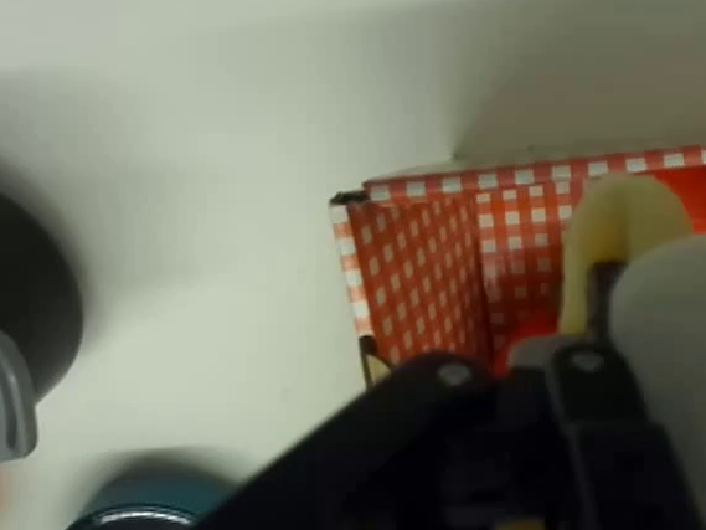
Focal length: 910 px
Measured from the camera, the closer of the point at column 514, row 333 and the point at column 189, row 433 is the point at column 514, row 333.
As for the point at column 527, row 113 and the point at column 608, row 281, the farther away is the point at column 527, row 113.
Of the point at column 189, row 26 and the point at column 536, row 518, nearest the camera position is the point at column 536, row 518.
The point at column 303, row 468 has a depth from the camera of 0.106m.
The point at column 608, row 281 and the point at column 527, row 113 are 0.212m apart.
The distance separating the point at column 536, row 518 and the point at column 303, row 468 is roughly 0.037m.
